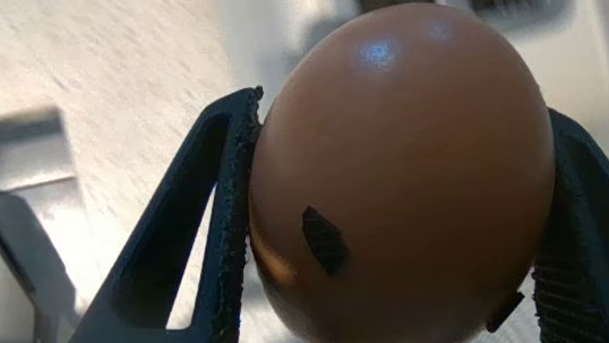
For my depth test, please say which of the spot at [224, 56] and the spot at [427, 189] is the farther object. spot at [224, 56]
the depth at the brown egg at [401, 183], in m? 0.088
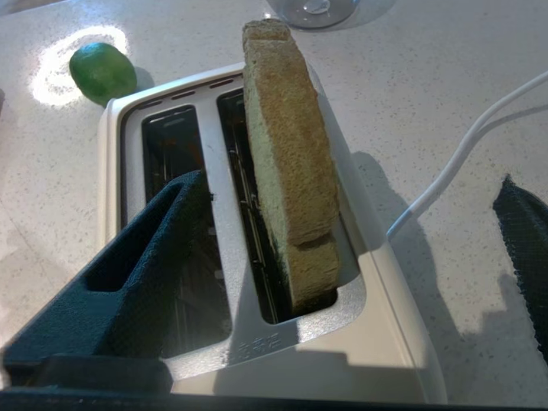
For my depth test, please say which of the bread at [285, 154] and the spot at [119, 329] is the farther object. bread at [285, 154]
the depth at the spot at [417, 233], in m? 0.318
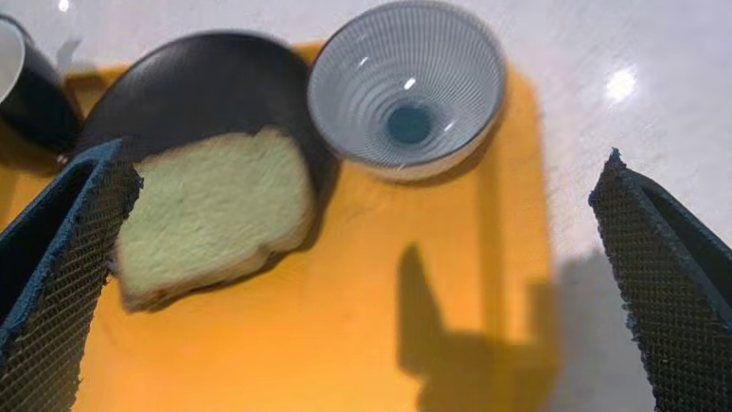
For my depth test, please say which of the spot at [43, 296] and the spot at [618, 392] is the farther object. spot at [618, 392]
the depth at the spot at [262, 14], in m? 0.484
